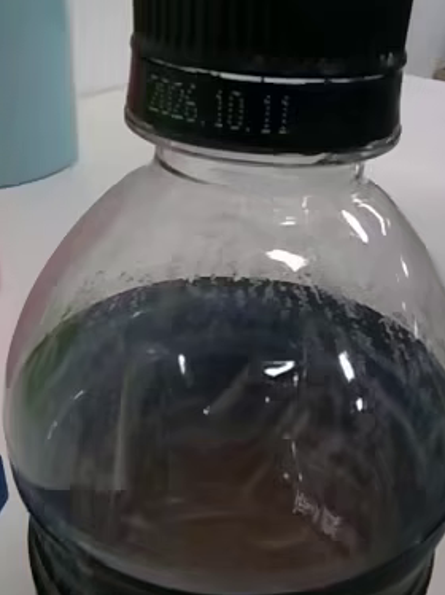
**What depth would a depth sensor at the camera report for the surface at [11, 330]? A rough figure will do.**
32 cm.

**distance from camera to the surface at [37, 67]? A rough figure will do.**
44 cm.

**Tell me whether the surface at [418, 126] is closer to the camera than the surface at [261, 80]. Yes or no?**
No.

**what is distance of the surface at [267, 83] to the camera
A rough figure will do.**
8 cm.

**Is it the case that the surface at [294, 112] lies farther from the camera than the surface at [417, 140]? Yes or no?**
No.

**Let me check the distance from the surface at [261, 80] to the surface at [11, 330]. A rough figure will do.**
26 cm.

